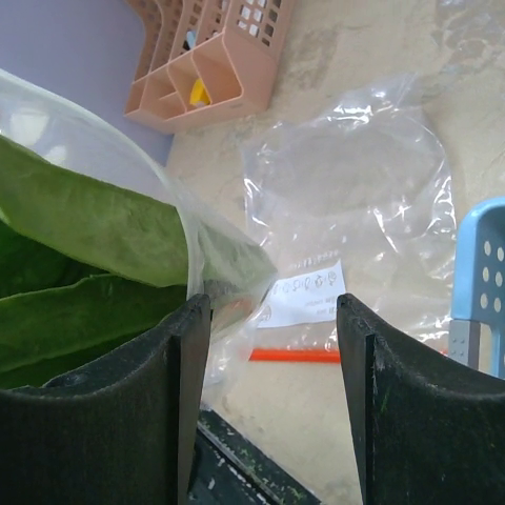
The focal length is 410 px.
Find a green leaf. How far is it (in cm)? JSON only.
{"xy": [15, 331], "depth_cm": 11.7}
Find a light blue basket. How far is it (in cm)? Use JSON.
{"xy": [502, 234], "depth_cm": 23.2}
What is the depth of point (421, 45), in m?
0.383
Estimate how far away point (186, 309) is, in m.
0.123
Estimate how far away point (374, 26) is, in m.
0.435
